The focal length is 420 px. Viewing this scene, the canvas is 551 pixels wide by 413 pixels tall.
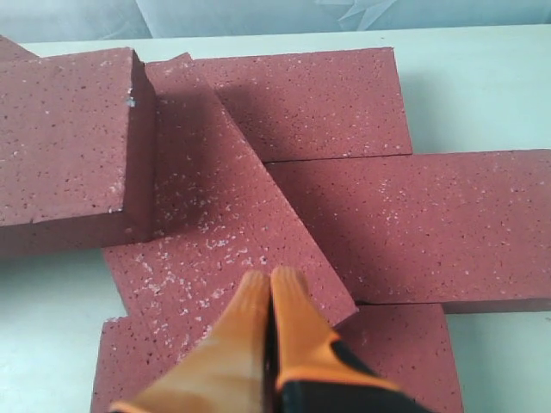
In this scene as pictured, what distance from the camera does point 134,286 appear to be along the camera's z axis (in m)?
0.261

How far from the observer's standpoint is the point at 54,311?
356 mm

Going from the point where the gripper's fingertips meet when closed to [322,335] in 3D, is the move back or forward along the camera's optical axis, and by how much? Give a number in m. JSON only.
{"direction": "back", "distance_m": 0.038}

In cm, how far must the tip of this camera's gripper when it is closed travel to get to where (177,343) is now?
14.7

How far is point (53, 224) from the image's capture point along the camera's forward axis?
0.771 feet

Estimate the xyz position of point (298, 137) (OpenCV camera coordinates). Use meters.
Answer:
(0.021, -0.044, 0.360)

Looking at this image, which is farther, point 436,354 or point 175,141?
point 175,141

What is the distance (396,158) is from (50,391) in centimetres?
32.6

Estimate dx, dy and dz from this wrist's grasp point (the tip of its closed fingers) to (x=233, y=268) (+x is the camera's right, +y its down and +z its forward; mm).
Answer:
(-24, 18, 141)

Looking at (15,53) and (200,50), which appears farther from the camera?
(200,50)

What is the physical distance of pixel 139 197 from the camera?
25.8 cm

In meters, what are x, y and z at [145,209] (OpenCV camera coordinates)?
(-0.081, 0.013, 0.266)

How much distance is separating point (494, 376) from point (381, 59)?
27.4cm

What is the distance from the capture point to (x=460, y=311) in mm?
326

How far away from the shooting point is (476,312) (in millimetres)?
328

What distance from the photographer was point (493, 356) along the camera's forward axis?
32.0cm

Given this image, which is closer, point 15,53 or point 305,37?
point 15,53

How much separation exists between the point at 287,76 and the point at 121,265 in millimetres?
223

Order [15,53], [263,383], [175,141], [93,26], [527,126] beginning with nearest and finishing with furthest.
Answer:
[263,383] < [175,141] < [15,53] < [527,126] < [93,26]

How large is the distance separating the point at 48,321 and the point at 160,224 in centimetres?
16.0

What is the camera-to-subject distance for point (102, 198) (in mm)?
233

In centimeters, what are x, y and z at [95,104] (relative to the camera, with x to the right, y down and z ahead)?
(-10.9, -5.2, 26.2)

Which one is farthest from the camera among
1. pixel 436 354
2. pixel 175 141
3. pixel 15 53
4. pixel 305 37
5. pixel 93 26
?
pixel 93 26

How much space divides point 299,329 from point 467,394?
291 millimetres

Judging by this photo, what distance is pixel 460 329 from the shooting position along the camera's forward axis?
13.00 inches

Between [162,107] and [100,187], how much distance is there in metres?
0.105

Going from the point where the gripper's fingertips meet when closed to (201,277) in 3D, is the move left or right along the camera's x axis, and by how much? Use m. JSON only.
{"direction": "left", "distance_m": 0.044}
